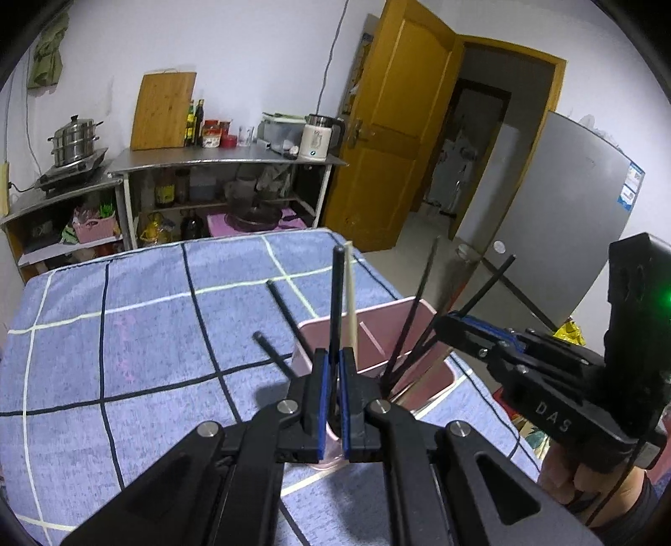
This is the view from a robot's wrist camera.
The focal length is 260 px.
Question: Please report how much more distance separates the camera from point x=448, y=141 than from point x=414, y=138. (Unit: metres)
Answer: 1.36 meters

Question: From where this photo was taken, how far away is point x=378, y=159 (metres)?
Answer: 1.47 meters

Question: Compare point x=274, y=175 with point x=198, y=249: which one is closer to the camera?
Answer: point x=198, y=249

